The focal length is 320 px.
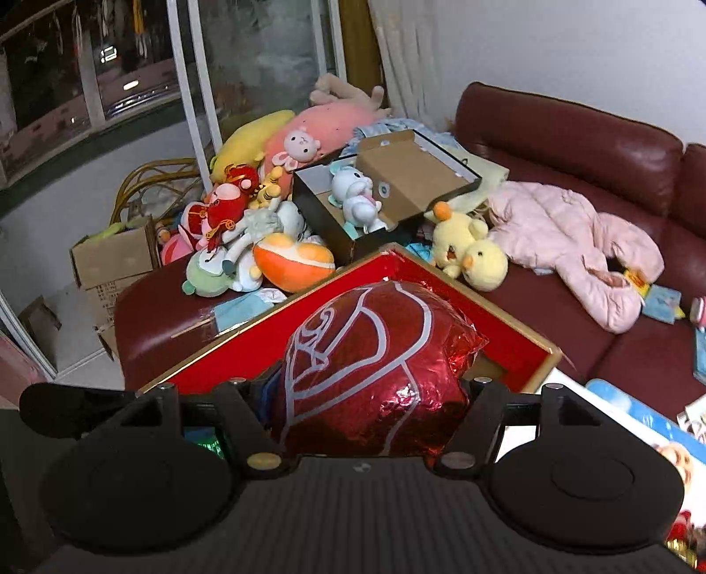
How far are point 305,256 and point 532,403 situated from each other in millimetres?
729

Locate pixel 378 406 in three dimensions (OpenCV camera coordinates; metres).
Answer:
(0.005, 0.034, 0.091)

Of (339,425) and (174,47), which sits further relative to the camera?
(174,47)

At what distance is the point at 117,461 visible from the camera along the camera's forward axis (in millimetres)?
46

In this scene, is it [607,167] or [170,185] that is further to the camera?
[170,185]

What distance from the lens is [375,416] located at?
90 millimetres

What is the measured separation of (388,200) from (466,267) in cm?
34.3

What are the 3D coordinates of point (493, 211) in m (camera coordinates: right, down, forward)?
(0.362, -0.207, 0.849)

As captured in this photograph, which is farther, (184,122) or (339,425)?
(184,122)

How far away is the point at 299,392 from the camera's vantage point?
10.1 cm

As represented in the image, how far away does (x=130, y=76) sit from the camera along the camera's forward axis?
167.8cm

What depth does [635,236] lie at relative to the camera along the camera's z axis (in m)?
0.705

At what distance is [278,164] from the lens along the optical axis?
1075 millimetres

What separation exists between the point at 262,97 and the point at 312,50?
0.368 meters

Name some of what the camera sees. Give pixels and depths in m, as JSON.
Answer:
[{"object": "red box", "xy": [247, 353], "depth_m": 0.382}]

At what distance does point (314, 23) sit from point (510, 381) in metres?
1.766

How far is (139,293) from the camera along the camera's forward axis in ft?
2.884

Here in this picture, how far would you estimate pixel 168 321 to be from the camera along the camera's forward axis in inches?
31.43
